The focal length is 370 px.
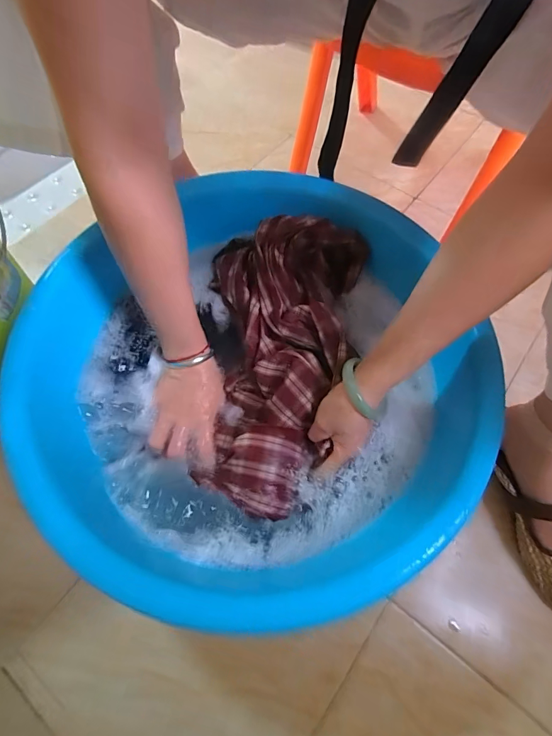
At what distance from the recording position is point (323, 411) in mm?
399

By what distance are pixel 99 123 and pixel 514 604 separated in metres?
0.62

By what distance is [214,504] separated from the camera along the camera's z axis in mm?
387

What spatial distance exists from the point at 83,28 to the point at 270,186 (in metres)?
0.30

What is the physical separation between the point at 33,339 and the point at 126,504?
19.6 cm

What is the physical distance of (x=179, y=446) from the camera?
444mm

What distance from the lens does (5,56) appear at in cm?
33.4

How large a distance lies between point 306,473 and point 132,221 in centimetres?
30.6

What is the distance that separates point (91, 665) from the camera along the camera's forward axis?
408mm

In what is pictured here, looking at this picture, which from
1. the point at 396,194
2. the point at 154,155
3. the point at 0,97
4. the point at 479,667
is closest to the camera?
the point at 154,155

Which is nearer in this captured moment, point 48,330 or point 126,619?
point 48,330

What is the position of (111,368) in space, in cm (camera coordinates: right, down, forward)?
(-20.4, 0.1, 45.5)

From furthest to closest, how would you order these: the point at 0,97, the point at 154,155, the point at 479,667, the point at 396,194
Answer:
the point at 396,194 > the point at 479,667 > the point at 0,97 > the point at 154,155

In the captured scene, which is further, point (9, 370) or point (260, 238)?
point (260, 238)

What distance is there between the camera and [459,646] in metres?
0.41

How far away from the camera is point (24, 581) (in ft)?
1.61

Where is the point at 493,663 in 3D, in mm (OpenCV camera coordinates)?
(238, 323, 405)

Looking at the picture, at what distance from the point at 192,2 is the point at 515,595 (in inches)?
28.77

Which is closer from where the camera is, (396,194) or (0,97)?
(0,97)

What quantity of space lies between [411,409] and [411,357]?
0.12m

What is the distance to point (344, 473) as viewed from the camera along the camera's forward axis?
40.4 centimetres

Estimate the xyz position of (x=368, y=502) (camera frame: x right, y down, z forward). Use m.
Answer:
(0.099, 0.144, 0.396)

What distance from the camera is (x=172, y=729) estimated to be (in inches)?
15.44
